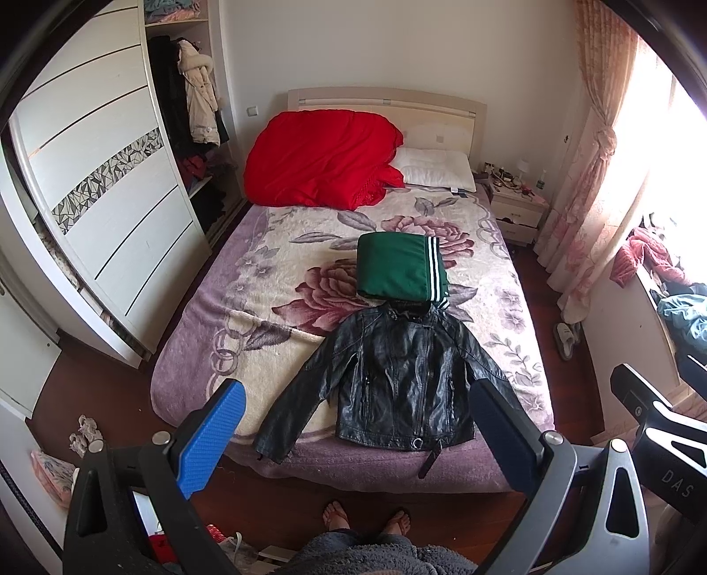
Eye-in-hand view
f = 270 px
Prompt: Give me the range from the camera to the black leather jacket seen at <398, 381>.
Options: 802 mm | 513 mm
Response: 802 mm

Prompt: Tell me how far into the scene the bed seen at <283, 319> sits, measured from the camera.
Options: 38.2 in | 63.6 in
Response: 38.2 in

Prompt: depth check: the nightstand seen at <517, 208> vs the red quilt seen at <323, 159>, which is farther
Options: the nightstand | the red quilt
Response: the nightstand

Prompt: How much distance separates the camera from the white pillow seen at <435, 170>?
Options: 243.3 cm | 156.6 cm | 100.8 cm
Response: 156.6 cm

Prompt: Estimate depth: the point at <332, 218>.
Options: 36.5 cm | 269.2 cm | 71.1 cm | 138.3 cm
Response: 138.3 cm

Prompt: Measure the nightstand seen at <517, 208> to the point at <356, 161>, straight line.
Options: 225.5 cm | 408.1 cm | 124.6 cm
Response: 124.6 cm

